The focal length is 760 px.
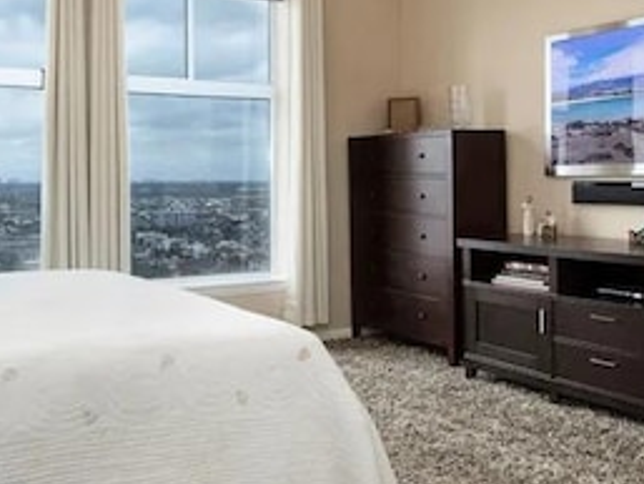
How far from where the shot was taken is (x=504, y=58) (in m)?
4.55

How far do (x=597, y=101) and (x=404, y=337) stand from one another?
1.66 metres

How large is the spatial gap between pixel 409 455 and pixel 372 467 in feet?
3.73

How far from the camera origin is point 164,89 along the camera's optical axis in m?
4.22

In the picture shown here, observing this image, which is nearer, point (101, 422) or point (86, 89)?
point (101, 422)

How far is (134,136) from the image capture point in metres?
4.15

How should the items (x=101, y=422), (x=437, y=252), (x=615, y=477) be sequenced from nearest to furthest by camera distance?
1. (x=101, y=422)
2. (x=615, y=477)
3. (x=437, y=252)

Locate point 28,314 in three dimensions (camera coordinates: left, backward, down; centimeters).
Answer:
(78, -195, 19)

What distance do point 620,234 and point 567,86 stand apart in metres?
0.80

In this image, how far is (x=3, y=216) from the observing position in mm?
3732

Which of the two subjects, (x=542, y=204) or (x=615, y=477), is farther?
(x=542, y=204)

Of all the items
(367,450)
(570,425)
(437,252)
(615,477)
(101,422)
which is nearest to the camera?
(101,422)

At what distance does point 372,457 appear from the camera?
1832mm

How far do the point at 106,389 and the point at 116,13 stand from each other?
111 inches

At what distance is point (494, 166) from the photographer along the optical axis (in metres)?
4.46

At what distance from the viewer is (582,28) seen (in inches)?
163

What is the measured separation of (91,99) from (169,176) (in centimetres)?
72

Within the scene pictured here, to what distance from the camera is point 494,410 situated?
3534mm

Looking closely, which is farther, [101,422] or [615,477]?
[615,477]

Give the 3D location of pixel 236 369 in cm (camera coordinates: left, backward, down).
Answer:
(20, -171, 28)

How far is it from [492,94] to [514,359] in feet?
5.22

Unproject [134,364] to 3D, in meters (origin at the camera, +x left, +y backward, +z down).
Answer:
(0.40, -1.57, 0.26)

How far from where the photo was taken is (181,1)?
168 inches
